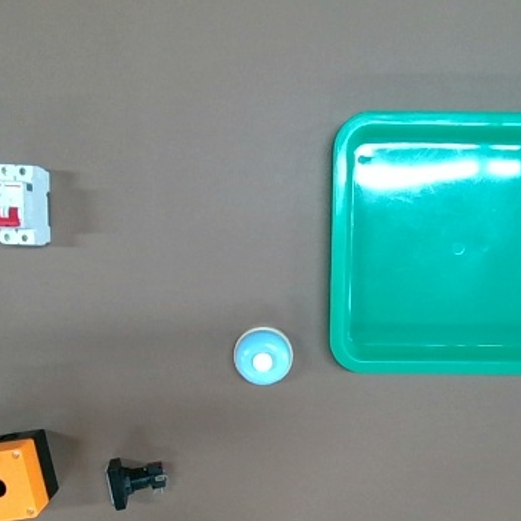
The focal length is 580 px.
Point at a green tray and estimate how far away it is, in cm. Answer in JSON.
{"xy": [495, 234], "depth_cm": 60.4}
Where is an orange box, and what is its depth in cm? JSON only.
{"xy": [5, 472], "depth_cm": 59.0}
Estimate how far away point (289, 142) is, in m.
0.589
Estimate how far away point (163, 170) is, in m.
0.596
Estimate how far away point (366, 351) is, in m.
0.614
